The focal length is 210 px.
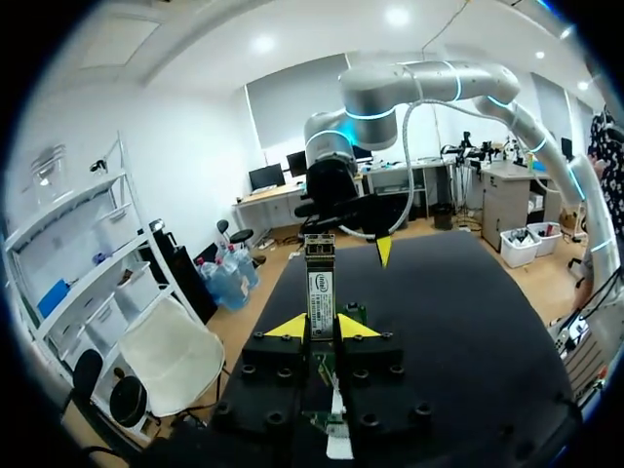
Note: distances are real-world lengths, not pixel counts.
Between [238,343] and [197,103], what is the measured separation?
2.89m

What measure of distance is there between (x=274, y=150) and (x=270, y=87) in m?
1.08

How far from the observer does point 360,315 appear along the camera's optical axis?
0.883ft

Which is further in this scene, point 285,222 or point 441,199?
point 285,222

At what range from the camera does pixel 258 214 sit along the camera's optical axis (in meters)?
3.27

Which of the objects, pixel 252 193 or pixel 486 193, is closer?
pixel 486 193

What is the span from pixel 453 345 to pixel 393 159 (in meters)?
2.78

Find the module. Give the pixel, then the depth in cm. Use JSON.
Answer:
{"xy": [321, 293], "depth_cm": 10.6}

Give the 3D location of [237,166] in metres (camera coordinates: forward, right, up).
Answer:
(2.861, -1.302, 1.122)

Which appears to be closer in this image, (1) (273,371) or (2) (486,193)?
(1) (273,371)

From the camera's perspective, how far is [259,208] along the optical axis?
3.30m

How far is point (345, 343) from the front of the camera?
7.9cm

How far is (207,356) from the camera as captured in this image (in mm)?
808

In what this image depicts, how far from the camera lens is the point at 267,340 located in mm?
80

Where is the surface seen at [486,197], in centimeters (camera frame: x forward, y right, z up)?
(154.3, 165.5, 41.3)

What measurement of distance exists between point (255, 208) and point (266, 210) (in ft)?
0.89

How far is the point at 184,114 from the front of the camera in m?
1.78

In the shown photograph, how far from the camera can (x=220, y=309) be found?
5.852 ft
